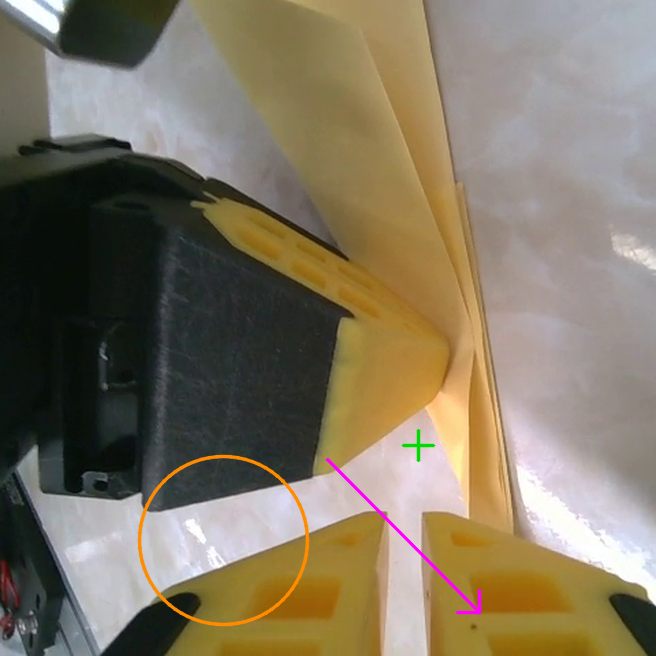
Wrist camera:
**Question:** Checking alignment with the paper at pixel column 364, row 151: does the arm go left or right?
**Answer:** Left, no doubt.

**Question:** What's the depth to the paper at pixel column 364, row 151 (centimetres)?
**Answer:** 14.7 cm or so.

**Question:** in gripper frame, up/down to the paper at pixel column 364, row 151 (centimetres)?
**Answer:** Around 5.4 cm up, I think.

